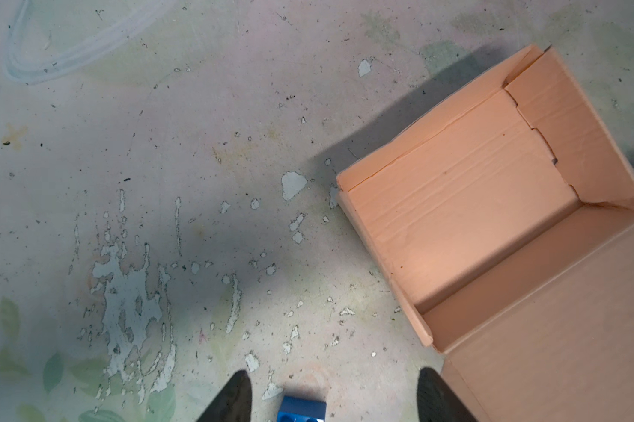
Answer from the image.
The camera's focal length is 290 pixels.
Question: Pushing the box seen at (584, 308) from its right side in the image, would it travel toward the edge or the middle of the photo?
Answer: The middle.

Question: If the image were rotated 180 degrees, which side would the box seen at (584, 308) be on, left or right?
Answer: Left.

